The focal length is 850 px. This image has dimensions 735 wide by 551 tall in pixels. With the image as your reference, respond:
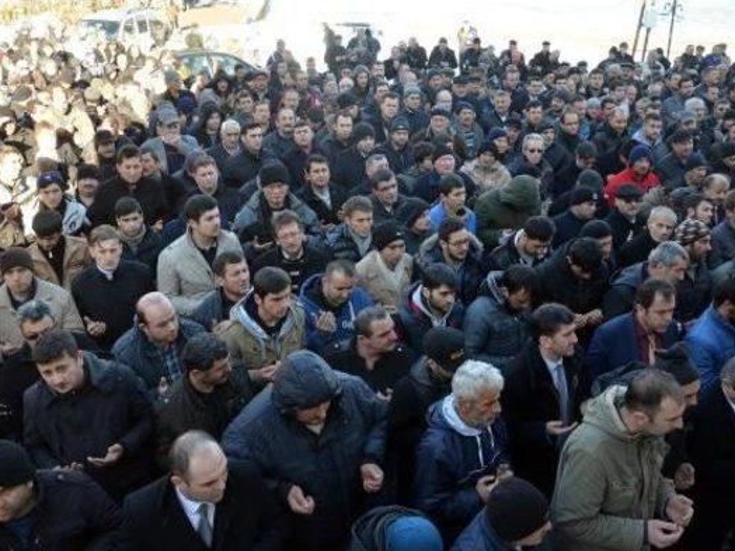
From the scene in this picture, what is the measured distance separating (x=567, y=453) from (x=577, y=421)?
118 centimetres

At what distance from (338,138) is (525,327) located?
18.2 ft

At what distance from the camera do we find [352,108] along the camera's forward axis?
1247cm

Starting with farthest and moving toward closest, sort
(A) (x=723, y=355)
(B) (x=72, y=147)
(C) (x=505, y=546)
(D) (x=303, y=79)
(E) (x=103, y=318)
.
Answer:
1. (D) (x=303, y=79)
2. (B) (x=72, y=147)
3. (E) (x=103, y=318)
4. (A) (x=723, y=355)
5. (C) (x=505, y=546)

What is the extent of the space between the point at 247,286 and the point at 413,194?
3663mm

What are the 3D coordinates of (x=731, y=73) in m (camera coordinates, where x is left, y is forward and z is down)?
(-6.99, 16.36, -3.88)

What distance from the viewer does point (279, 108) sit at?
12.0 m

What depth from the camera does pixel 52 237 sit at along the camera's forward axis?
641 cm

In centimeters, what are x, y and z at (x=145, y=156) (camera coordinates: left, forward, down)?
(221, 835, -118)

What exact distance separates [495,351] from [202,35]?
21.1 m

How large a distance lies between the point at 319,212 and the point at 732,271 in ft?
12.6

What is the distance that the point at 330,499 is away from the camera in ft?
13.3

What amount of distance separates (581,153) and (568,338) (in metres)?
5.65

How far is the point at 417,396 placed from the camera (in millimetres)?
4318

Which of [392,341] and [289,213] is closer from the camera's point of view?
[392,341]

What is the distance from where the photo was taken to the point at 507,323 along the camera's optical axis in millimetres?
5318

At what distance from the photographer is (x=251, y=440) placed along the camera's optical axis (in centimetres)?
400

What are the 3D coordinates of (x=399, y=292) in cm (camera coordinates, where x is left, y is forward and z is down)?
(-23, 613, 12)

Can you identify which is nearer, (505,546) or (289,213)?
(505,546)

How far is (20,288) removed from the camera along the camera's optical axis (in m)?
5.57

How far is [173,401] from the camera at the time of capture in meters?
4.42

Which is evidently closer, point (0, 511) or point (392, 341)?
point (0, 511)

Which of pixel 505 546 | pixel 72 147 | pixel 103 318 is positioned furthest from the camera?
pixel 72 147
